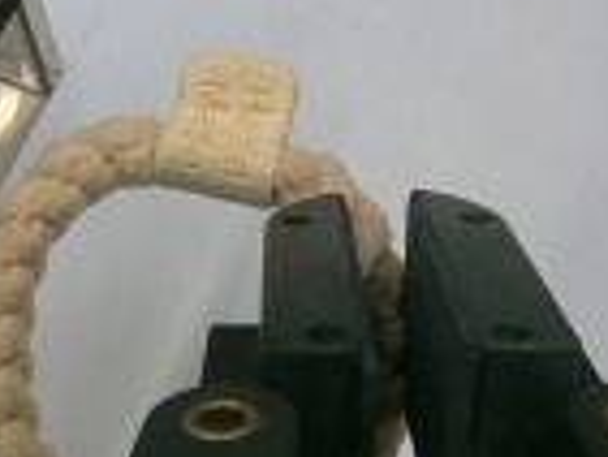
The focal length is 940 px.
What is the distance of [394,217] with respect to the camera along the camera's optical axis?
244 mm

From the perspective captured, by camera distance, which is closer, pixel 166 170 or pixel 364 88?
pixel 166 170

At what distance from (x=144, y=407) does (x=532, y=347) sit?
159 mm

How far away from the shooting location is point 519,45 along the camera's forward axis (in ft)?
0.884

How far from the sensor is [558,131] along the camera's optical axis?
256mm

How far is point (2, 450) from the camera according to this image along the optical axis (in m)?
0.094

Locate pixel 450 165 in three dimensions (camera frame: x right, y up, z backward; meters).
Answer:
(0.039, 0.016, -0.252)

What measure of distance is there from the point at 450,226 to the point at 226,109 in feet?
0.089

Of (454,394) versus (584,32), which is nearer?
(454,394)

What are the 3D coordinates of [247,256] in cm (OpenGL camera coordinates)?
(-1.4, -0.7, -24.1)

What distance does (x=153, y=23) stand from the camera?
277 millimetres

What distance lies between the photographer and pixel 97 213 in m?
0.249

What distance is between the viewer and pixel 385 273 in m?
0.105

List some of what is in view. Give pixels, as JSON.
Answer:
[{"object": "rope bracelet", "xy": [45, 295]}]

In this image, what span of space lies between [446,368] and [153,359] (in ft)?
0.500

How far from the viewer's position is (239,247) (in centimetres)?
24.2

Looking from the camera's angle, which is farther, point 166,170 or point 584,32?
point 584,32
